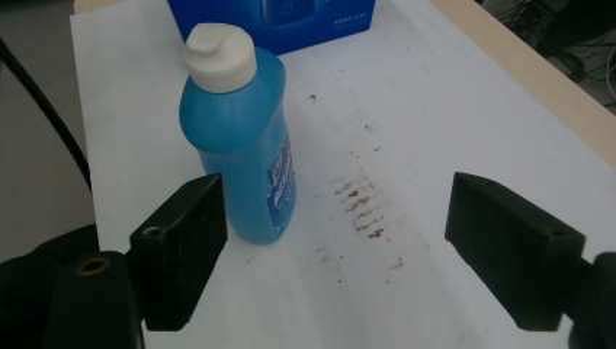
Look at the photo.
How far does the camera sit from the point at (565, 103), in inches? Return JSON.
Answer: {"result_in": 15.8}
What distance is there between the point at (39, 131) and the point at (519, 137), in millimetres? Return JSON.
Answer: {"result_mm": 1457}
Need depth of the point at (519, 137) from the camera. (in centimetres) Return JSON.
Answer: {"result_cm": 35.2}
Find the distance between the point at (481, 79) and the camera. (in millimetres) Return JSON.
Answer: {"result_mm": 398}
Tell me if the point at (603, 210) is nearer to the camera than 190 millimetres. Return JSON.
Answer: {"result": false}
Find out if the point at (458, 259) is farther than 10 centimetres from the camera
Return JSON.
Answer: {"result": true}
